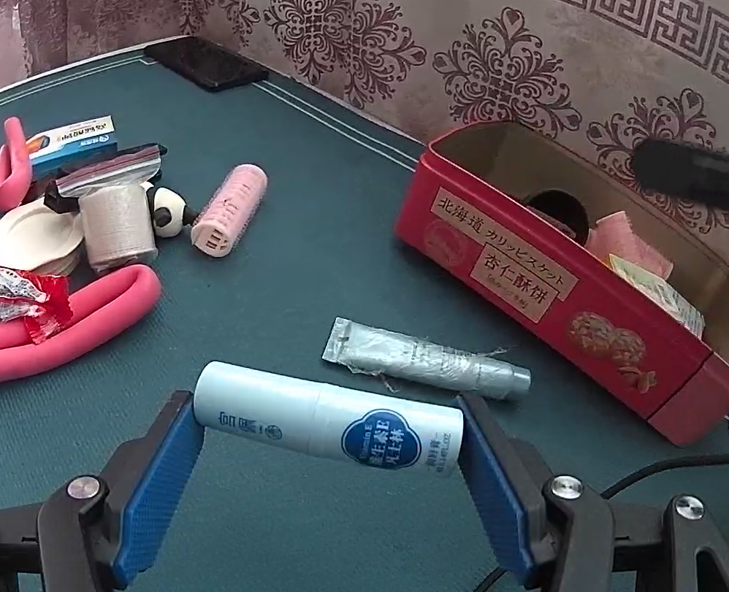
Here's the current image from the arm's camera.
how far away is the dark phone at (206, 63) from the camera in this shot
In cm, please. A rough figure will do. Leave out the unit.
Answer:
43
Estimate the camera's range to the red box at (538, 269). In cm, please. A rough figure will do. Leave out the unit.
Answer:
23
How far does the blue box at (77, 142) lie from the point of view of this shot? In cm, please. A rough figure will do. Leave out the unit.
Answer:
28
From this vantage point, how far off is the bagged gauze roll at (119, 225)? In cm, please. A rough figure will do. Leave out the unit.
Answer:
21
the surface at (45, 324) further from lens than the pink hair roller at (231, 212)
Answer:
no
